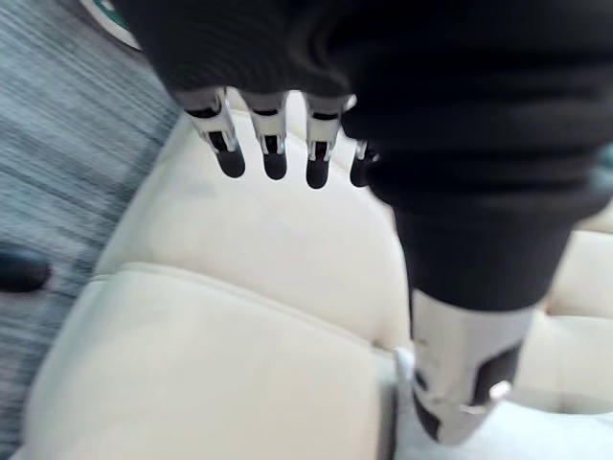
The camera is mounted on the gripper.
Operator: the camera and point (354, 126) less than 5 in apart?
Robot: yes
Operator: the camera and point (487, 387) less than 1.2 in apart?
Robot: no
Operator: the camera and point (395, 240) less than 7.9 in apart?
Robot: no
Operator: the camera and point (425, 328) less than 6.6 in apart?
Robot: yes
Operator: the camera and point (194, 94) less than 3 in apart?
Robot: no
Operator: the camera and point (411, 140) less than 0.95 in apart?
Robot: no
